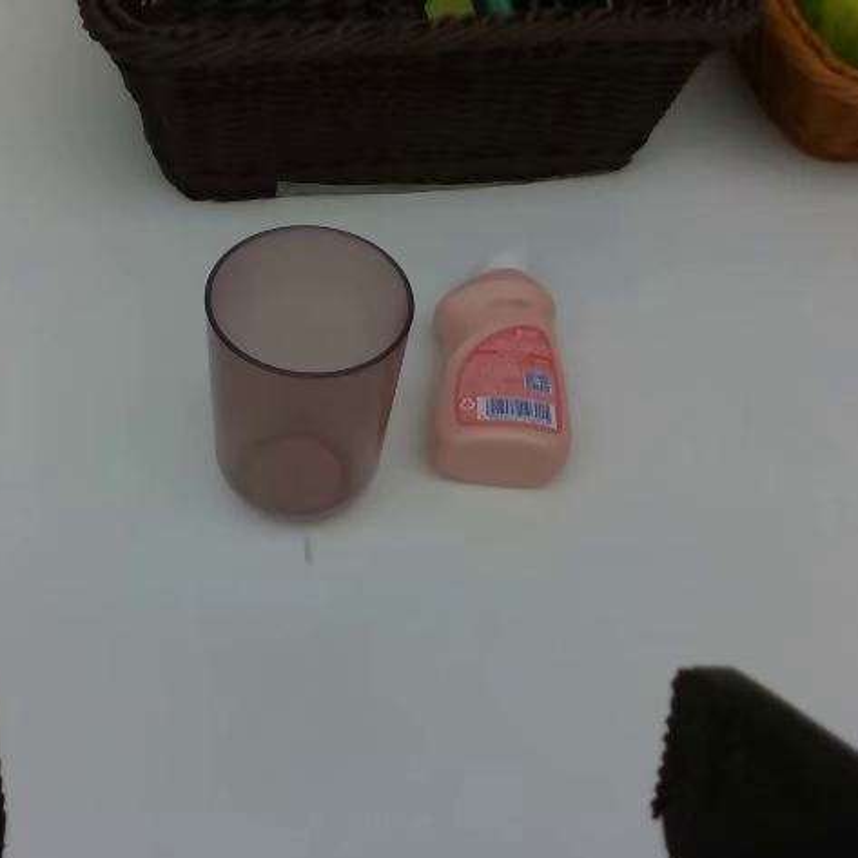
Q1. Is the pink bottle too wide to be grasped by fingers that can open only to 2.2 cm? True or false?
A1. True.

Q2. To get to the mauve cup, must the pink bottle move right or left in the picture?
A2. Left.

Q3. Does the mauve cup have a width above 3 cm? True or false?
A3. True.

